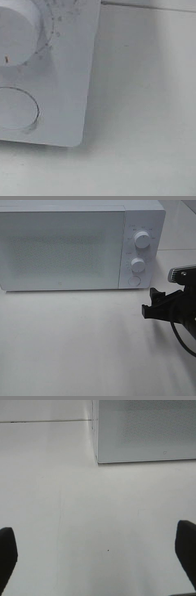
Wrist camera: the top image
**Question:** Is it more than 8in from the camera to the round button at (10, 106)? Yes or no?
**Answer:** Yes.

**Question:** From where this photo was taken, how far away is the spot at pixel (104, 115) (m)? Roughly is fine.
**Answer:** About 0.35m.

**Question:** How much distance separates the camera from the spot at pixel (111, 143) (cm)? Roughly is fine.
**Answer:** About 32cm.

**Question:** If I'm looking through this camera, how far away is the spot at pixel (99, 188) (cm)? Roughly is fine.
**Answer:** About 29cm.

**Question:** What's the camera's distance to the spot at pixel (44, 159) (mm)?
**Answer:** About 303mm.

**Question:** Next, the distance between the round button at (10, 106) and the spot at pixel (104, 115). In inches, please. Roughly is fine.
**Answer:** About 4in.

